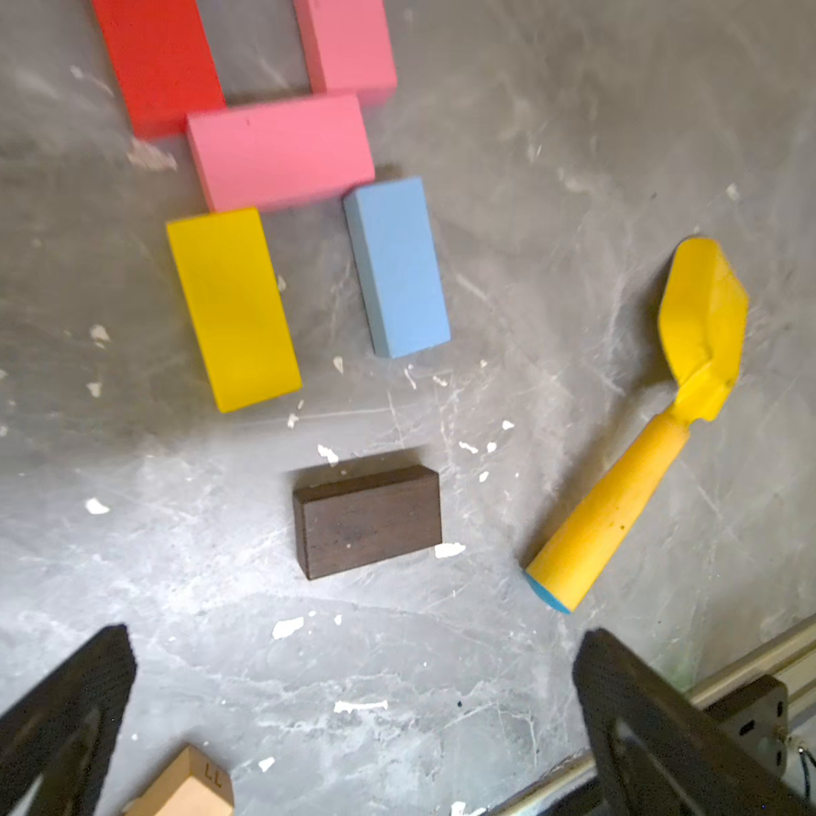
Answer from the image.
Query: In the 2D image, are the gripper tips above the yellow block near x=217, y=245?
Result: No
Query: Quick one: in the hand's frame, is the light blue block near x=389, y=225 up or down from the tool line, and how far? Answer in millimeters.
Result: Up by 63 mm
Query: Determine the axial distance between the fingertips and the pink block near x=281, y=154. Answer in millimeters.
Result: 111 mm
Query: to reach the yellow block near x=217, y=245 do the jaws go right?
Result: No
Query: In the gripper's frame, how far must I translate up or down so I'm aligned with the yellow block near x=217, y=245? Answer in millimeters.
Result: Up by 61 mm
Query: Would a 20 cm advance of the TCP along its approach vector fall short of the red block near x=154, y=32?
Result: No
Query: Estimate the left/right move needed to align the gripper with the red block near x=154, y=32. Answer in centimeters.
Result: Left by 5.9 cm
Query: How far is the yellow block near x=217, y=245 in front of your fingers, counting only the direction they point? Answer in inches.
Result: 3.7 in
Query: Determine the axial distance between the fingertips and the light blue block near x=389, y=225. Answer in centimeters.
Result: 11.9 cm
